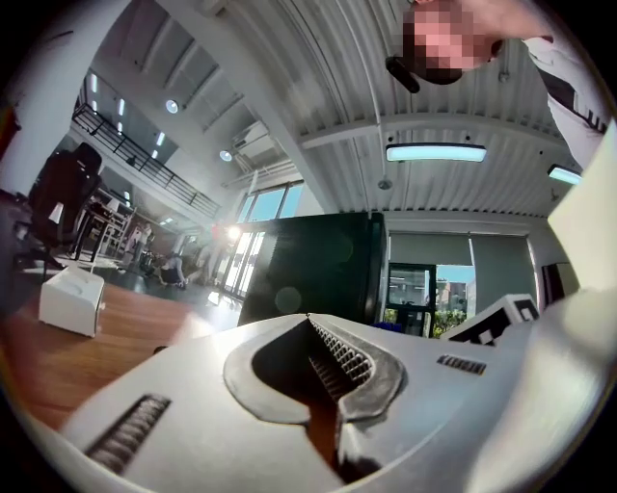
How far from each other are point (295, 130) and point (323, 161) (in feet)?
2.188

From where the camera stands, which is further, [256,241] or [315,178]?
[256,241]

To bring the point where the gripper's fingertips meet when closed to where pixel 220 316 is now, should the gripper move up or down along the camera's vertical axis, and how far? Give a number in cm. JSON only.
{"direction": "down", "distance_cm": 39.8}

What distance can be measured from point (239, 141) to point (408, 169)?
511.7 cm

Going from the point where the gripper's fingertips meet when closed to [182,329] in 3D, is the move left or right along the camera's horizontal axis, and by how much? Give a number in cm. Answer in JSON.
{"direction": "left", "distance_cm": 49.0}

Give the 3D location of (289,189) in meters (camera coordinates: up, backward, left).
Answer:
(2.107, -5.319, 0.666)

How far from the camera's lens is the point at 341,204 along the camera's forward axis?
3.053 metres

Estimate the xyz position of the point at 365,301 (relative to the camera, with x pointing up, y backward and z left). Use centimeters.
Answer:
(-12.2, -28.4, -12.4)

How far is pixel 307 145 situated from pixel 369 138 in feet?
2.699

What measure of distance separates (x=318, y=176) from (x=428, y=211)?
7.731 feet

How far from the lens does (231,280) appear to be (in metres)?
4.669

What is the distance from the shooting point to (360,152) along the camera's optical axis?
1.794 m

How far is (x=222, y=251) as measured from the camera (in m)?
5.596

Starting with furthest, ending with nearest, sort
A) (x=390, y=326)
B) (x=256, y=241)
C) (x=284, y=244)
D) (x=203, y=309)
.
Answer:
(x=256, y=241), (x=203, y=309), (x=284, y=244), (x=390, y=326)

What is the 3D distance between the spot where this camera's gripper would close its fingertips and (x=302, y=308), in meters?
0.256

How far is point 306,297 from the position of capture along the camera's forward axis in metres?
0.349

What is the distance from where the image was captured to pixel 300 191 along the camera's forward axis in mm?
5000

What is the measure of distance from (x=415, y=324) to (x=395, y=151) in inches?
89.91

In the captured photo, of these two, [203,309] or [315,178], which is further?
[315,178]

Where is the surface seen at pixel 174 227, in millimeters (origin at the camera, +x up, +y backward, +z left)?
(830, -5748, 6561)

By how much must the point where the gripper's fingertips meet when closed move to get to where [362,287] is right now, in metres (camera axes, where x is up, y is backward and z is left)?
(-0.040, -0.188, -0.113)

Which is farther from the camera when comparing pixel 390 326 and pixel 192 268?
pixel 192 268

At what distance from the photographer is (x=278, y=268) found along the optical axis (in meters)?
0.423

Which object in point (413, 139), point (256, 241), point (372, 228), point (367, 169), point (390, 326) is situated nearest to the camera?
point (390, 326)

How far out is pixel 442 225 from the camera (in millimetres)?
2381

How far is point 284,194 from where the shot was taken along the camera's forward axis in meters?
5.251

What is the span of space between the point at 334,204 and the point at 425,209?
1.917 m
